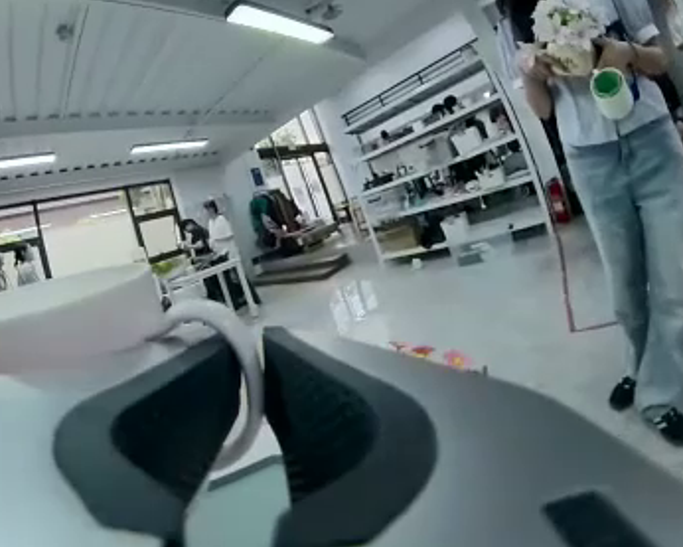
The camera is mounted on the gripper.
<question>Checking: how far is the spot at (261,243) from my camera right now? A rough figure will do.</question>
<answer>515 centimetres</answer>
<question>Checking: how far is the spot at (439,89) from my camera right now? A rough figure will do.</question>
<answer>302 centimetres</answer>
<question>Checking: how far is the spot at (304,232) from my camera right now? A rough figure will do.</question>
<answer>505 centimetres</answer>
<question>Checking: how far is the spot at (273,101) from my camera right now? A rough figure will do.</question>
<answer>387 centimetres</answer>
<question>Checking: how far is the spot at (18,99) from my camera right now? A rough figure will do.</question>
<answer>134 centimetres</answer>
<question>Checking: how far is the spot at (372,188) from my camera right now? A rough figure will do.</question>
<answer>382 centimetres</answer>
